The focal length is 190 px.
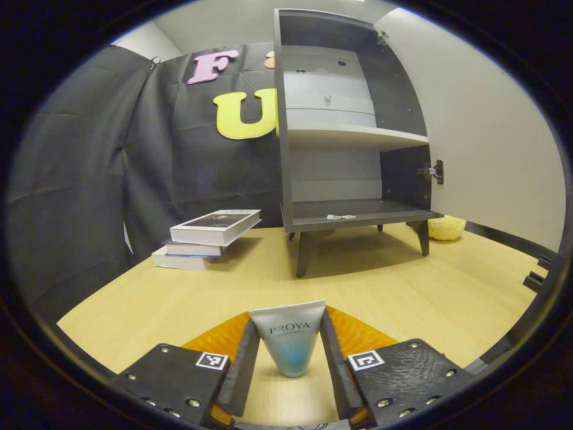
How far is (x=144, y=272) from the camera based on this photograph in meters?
0.41

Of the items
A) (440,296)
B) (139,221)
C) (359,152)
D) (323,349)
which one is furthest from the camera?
(139,221)

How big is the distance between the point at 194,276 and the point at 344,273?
1.163ft

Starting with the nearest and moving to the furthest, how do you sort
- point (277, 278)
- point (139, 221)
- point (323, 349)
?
1. point (323, 349)
2. point (277, 278)
3. point (139, 221)

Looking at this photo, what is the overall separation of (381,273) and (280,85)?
1.641 feet

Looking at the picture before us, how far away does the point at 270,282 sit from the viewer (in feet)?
1.26

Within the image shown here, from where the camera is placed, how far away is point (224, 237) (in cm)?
40.5

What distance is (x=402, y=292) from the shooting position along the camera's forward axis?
290mm

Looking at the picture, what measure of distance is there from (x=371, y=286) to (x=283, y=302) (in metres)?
0.18

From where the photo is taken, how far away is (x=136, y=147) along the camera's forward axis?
71.3 centimetres

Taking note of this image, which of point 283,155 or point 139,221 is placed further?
point 139,221

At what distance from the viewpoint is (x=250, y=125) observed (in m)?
0.78

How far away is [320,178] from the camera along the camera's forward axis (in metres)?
0.59

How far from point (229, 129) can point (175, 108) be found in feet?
1.29

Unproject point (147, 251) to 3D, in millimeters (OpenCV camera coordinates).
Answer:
(-732, 216, 790)

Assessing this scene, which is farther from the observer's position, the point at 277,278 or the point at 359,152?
the point at 359,152

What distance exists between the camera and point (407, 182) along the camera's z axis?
457mm

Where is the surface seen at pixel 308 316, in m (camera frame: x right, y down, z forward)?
(0.016, 0.083, 0.119)

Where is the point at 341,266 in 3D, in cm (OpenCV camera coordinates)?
(13.4, 14.0, 43.4)

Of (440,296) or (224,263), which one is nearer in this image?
(440,296)

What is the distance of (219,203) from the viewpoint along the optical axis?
825 mm

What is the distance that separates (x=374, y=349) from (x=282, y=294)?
29.9 cm

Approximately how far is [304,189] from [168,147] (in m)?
0.72
